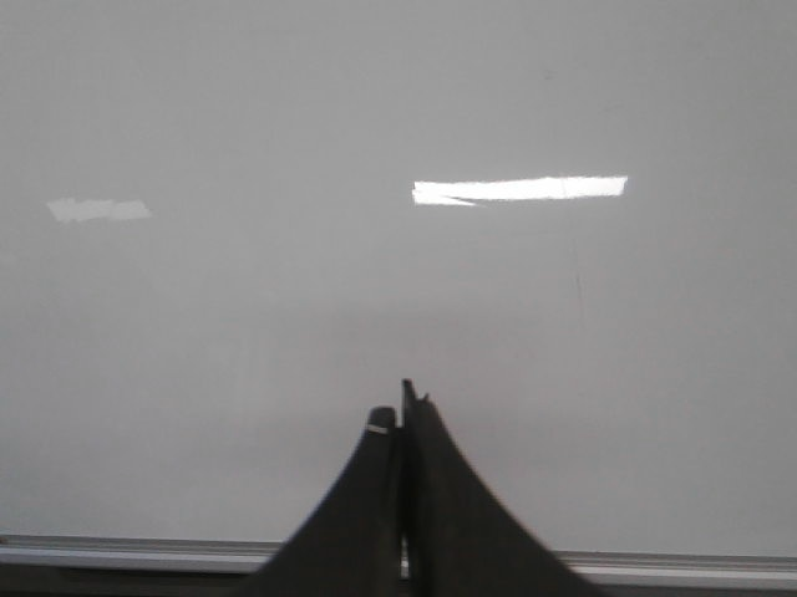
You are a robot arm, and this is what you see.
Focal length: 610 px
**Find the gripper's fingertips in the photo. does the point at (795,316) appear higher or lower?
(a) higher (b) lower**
a

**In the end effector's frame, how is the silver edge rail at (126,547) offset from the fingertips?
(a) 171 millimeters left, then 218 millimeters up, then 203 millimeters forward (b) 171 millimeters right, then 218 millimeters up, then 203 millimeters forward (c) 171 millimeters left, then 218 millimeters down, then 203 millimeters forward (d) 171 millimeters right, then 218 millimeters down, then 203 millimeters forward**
c

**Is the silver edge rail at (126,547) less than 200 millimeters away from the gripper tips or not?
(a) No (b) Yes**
a

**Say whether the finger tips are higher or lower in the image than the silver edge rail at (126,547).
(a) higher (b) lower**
a

